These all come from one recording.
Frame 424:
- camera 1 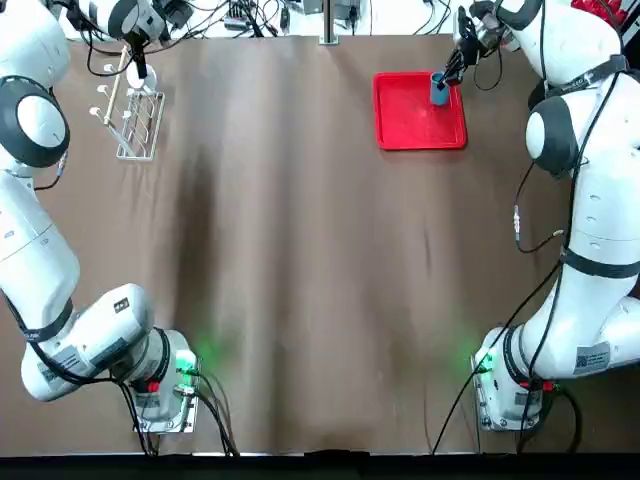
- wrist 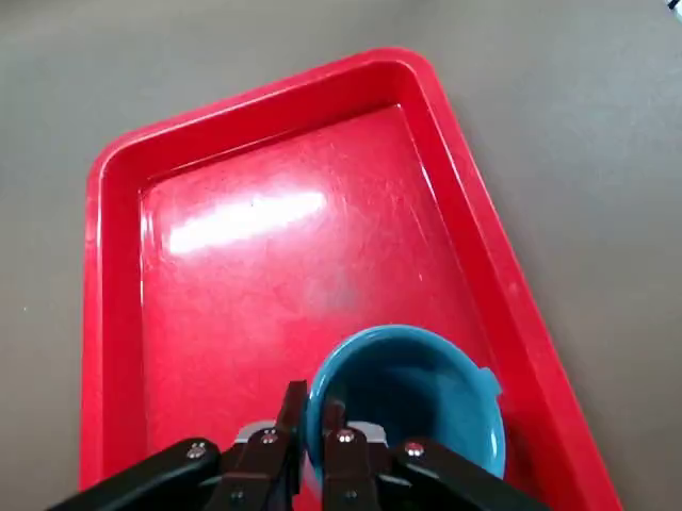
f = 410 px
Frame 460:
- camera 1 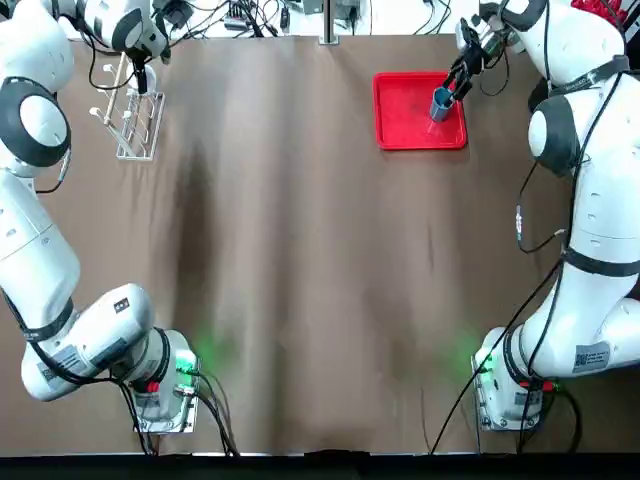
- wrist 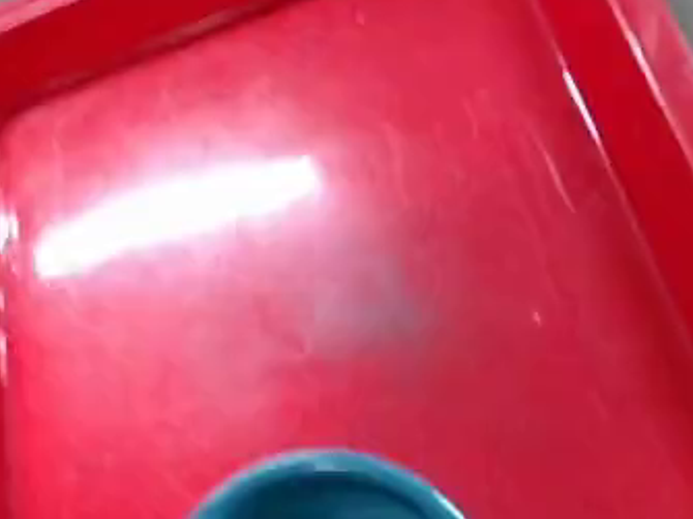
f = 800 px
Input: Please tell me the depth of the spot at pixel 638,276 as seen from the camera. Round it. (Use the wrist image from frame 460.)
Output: The range from the camera to the spot at pixel 638,276 is 0.24 m.
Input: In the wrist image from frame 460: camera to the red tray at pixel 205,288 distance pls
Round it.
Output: From the lens, the red tray at pixel 205,288 is about 0.27 m away.
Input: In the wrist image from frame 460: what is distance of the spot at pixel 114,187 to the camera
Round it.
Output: Measured from the camera, the spot at pixel 114,187 is 0.30 m away.
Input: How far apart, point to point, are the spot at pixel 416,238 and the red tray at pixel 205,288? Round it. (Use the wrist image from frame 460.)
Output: As the crow flies, the spot at pixel 416,238 to the red tray at pixel 205,288 is 0.07 m.
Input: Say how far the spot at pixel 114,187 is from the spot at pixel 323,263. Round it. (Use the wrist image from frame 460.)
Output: The straight-line distance between the spot at pixel 114,187 and the spot at pixel 323,263 is 0.09 m.
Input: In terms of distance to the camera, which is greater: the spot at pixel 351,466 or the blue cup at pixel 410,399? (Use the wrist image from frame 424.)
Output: Comparing how far the spot at pixel 351,466 and the blue cup at pixel 410,399 are from the camera, the farther is the blue cup at pixel 410,399.
